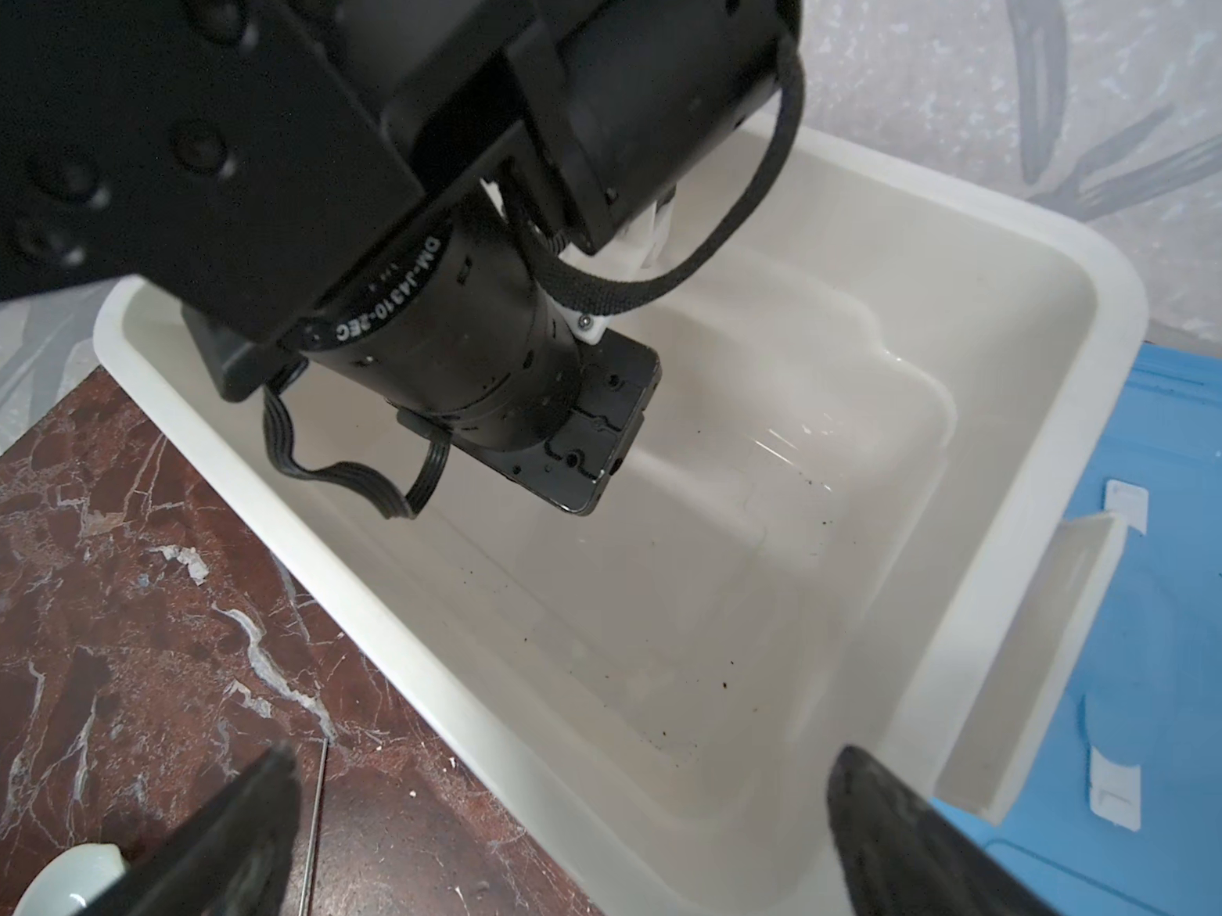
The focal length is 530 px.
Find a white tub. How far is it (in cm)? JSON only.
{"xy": [647, 661], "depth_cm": 29.6}
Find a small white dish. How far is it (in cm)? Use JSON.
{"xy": [88, 866], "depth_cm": 27.8}
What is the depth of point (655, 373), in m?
0.20
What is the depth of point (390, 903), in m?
0.27
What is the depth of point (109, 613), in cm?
36.2
